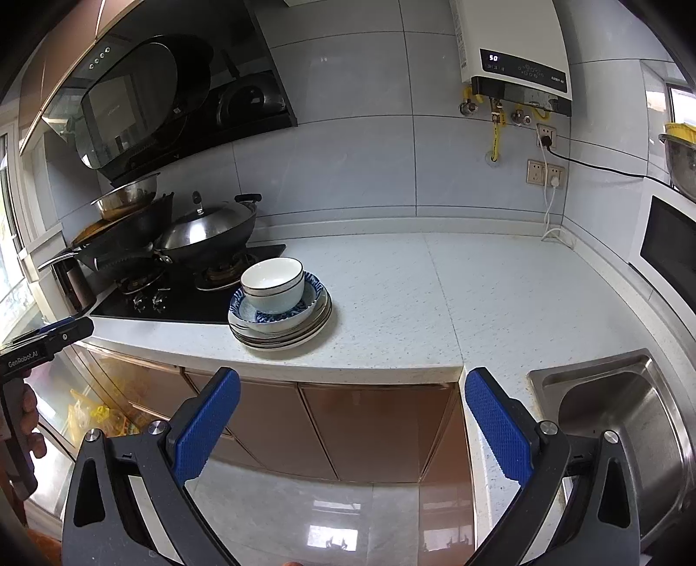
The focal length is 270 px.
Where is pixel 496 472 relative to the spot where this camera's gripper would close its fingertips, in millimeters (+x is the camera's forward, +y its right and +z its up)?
(99, 175, -176)

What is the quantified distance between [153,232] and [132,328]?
0.995 ft

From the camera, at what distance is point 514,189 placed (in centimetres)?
72.1

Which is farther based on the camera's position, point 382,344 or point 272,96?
point 272,96

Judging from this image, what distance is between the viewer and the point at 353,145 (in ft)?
2.350

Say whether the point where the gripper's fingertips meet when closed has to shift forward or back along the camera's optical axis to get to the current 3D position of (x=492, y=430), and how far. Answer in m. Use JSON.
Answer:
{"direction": "back", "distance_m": 0.052}

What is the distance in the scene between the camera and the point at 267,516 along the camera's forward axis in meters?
0.750

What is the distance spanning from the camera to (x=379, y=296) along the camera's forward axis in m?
0.555

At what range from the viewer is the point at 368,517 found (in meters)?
0.745

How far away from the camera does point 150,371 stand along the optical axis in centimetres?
52.7

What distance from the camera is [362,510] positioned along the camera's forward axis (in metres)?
0.770

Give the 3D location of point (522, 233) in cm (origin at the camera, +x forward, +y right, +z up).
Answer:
(78.8, 62.3, 21.4)

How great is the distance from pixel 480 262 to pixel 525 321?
9.66 inches

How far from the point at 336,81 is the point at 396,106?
193 mm

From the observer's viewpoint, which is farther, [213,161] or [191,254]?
[213,161]

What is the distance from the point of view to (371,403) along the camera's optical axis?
47.0 centimetres

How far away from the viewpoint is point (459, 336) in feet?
1.417

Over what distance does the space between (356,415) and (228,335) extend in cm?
30.7

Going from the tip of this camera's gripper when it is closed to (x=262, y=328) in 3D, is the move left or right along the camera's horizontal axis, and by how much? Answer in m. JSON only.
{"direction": "left", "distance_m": 0.137}

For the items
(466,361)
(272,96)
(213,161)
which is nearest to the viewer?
(466,361)

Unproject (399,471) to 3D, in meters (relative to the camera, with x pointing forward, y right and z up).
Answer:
(0.721, 0.168, -0.583)

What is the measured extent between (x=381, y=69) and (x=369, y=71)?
0.034 m

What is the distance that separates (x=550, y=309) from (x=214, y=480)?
138.3 cm

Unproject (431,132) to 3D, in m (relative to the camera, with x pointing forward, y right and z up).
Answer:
(0.665, 0.250, 0.479)

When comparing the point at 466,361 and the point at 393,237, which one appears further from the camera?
the point at 393,237

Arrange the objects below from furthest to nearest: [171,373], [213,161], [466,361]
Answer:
[213,161], [171,373], [466,361]

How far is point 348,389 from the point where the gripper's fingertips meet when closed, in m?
0.350
